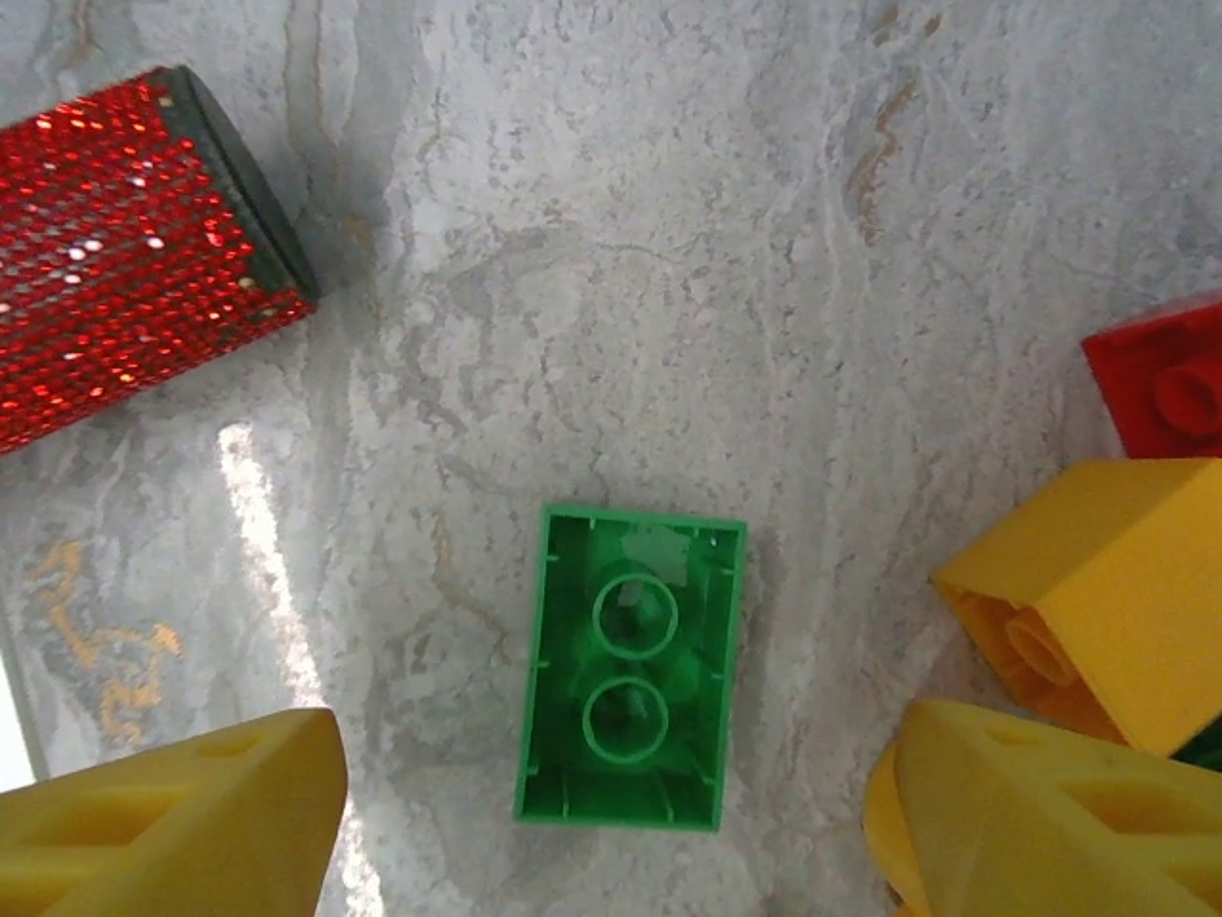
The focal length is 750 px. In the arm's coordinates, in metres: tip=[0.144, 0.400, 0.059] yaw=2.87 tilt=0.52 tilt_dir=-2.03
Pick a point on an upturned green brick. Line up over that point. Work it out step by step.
Upturned green brick: at (627, 665)
Spot straight below the gripper: (604, 694)
Error right in the picture ~ 0.004 m
Error up in the picture ~ 0.004 m
Picture right, in the arm's axes = (cos(yaw), sin(yaw)) = (cos(2.87), sin(2.87)) = (-0.963, 0.268)
Picture up, in the arm's axes = (-sin(yaw), cos(yaw)) = (-0.268, -0.963)
Move = error right * picture right + error up * picture up = 0.004 * (-0.963, 0.268) + 0.004 * (-0.268, -0.963) = (-0.005, -0.003) m
Goal = tip + move = (0.144, 0.400) + (-0.005, -0.003) = (0.139, 0.397) m
Length of the move = sqrt((-0.005)**2 + (-0.003)**2) = 0.006 m
Lined up to begin with (within 0.02 m)? 0.006 < 0.02, so yes
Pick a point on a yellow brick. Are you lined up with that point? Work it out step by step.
Yellow brick: at (1089, 593)
Spot straight below the gripper: (604, 694)
Error right in the picture ~ 0.072 m
Error up in the picture ~ 0.016 m
Picture right, in the arm's axes = (cos(yaw), sin(yaw)) = (cos(2.87), sin(2.87)) = (-0.963, 0.268)
Picture up, in the arm's axes = (-sin(yaw), cos(yaw)) = (-0.268, -0.963)
Move = error right * picture right + error up * picture up = 0.072 * (-0.963, 0.268) + 0.016 * (-0.268, -0.963) = (-0.074, 0.004) m
Goal = tip + move = (0.144, 0.400) + (-0.074, 0.004) = (0.070, 0.404) m
Length of the move = sqrt((-0.074)**2 + 0.004**2) = 0.074 m
Lined up (within 0.02 m)? 0.074 >= 0.02, so no
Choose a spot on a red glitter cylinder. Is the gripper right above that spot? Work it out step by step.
Red glitter cylinder: at (136, 230)
Spot straight below the gripper: (604, 694)
Error right in the picture ~ -0.061 m
Error up in the picture ~ 0.067 m
Picture right, in the arm's axes = (cos(yaw), sin(yaw)) = (cos(2.87), sin(2.87)) = (-0.963, 0.268)
Picture up, in the arm's axes = (-sin(yaw), cos(yaw)) = (-0.268, -0.963)
Move = error right * picture right + error up * picture up = -0.061 * (-0.963, 0.268) + 0.067 * (-0.268, -0.963) = (0.041, -0.081) m
Goal = tip + move = (0.144, 0.400) + (0.041, -0.081) = (0.185, 0.319) m
Length of the move = sqrt(0.041**2 + (-0.081)**2) = 0.091 m
Lined up (within 0.02 m)? 0.091 >= 0.02, so no
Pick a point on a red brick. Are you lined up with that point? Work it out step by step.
Red brick: at (1167, 371)
Spot straight below the gripper: (604, 694)
Error right in the picture ~ 0.101 m
Error up in the picture ~ 0.052 m
Picture right, in the arm's axes = (cos(yaw), sin(yaw)) = (cos(2.87), sin(2.87)) = (-0.963, 0.268)
Picture up, in the arm's axes = (-sin(yaw), cos(yaw)) = (-0.268, -0.963)
Move = error right * picture right + error up * picture up = 0.101 * (-0.963, 0.268) + 0.052 * (-0.268, -0.963) = (-0.111, -0.023) m
Goal = tip + move = (0.144, 0.400) + (-0.111, -0.023) = (0.033, 0.377) m
Length of the move = sqrt((-0.111)**2 + (-0.023)**2) = 0.113 m
Lined up (within 0.02 m)? 0.113 >= 0.02, so no
